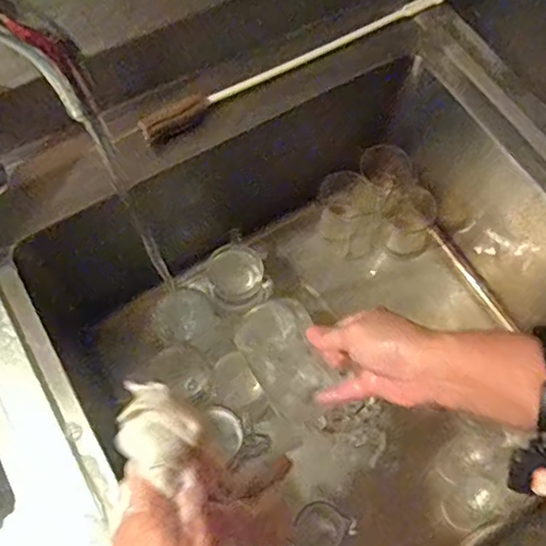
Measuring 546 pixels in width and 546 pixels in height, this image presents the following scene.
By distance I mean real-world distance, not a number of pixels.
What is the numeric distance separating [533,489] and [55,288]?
0.60 meters

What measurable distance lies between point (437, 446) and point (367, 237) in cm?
29.9

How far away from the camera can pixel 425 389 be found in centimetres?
43.9

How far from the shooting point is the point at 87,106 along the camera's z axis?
341mm

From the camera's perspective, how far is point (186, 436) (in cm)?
42.0

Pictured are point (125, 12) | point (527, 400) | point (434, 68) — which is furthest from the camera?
point (434, 68)

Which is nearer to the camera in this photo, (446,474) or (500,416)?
(500,416)

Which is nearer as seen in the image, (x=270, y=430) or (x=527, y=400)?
(x=527, y=400)

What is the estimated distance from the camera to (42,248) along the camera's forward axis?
769mm

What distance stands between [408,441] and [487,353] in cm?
37.5

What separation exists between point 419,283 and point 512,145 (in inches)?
10.22

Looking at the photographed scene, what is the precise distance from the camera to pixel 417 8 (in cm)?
72.3

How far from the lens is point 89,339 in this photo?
78.9cm

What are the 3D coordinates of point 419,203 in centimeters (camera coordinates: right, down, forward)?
(21.0, -10.0, 85.2)

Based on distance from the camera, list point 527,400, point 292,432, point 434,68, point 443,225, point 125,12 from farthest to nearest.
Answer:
point 443,225
point 292,432
point 434,68
point 125,12
point 527,400

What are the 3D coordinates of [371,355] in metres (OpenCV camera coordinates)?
(0.075, 0.063, 0.457)

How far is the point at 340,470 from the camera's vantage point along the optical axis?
0.76m

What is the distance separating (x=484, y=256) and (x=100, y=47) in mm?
538

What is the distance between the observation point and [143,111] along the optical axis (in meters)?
0.63

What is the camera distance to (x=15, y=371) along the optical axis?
1.790 ft

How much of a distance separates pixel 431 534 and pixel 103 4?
69.0cm

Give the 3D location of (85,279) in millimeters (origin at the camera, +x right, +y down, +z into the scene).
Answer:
(-243, 9, 793)

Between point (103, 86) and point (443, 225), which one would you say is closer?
point (103, 86)
